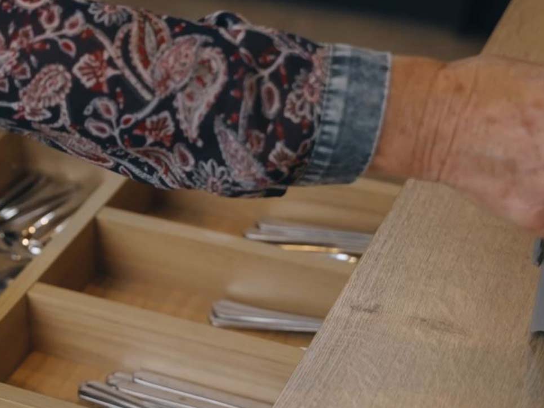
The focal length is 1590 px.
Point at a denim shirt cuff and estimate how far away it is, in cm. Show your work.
Position in the image: (349, 115)
Edges: (331, 182), (367, 50)
Size in the image = sqrt((367 - 331)^2 + (182 - 50)^2) = 137 px
Actual size ≈ 9.5 cm
Depth = focal length * actual size / size in the image = 1590 * 9.5 / 137 = 110.3 cm
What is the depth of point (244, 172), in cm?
112.8
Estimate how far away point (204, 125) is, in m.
1.12
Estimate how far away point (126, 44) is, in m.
1.13
